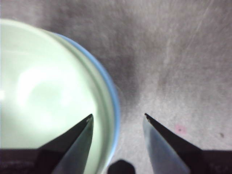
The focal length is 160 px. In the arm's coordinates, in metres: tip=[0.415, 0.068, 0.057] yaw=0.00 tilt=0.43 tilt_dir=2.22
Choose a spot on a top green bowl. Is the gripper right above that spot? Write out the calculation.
Top green bowl: at (43, 90)
Spot straight below the gripper: (119, 116)
Error right in the image ≈ -0.086 m
Error up in the image ≈ 0.019 m
Image right, in the arm's axes = (cos(yaw), sin(yaw)) = (cos(0.00), sin(0.00)) = (1.000, 0.000)
Image up, in the arm's axes = (-sin(yaw), cos(yaw)) = (0.000, 1.000)
Move = error right × image right + error up × image up = -0.086 × (1.000, 0.000) + 0.019 × (0.000, 1.000) = (-0.086, 0.019) m
Goal = tip + move = (0.415, 0.068) + (-0.086, 0.019) = (0.329, 0.087) m
Distance to move = √((-0.086)² + 0.019²) = 0.088 m
Lined up (within 0.02 m)? 0.088 ≥ 0.02, so no
